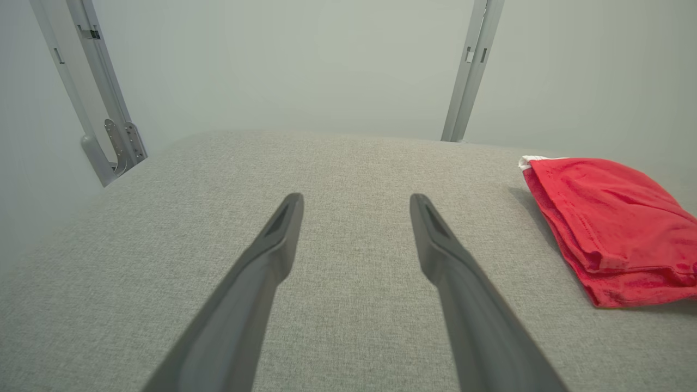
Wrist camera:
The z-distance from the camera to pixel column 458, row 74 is 0.717 meters.
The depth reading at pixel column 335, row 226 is 0.268 meters.
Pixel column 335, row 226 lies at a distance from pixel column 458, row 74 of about 0.647 meters.
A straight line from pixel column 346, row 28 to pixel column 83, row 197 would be 0.827 meters long.
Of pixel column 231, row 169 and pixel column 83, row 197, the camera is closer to pixel column 231, row 169.
